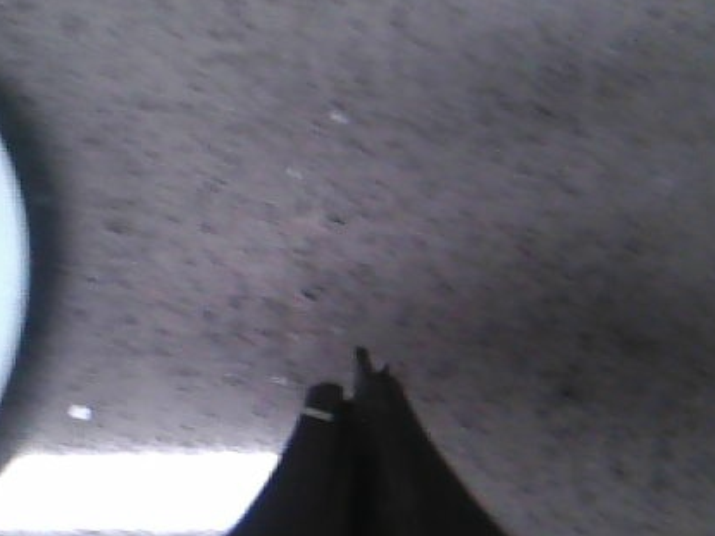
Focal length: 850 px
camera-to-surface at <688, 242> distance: 25.3 centimetres
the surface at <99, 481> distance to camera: 25.6 centimetres
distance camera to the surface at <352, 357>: 25.5 centimetres
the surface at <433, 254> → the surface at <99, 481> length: 12.0 centimetres
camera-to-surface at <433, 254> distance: 25.6 centimetres
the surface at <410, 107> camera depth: 25.9 centimetres
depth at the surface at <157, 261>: 26.0 centimetres
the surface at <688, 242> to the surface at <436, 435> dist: 9.3 centimetres
